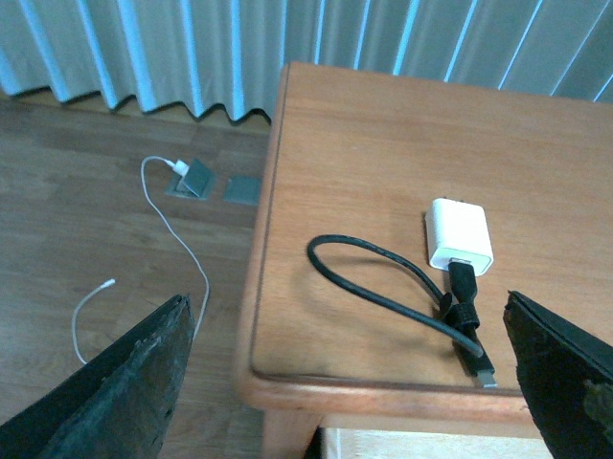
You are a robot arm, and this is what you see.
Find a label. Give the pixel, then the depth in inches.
can't see any label
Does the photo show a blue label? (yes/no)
no
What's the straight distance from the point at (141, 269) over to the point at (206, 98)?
27.7 inches
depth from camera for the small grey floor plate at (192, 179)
42.4 inches
